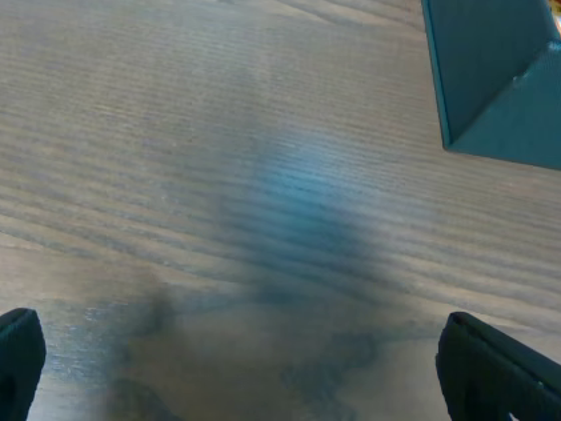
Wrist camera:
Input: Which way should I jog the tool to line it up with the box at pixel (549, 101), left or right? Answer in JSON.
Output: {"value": "right"}
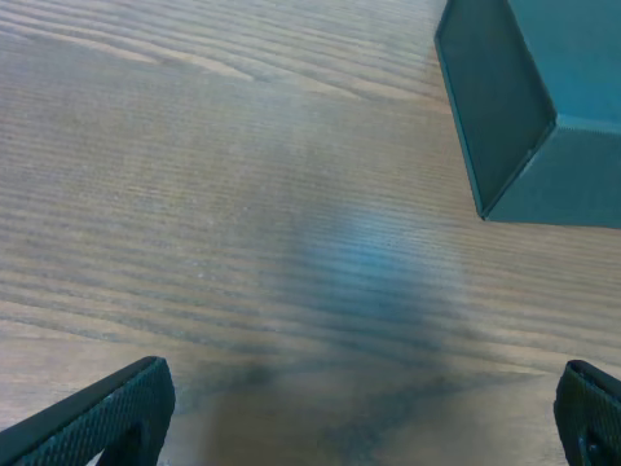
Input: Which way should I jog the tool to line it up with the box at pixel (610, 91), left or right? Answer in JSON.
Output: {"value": "right"}
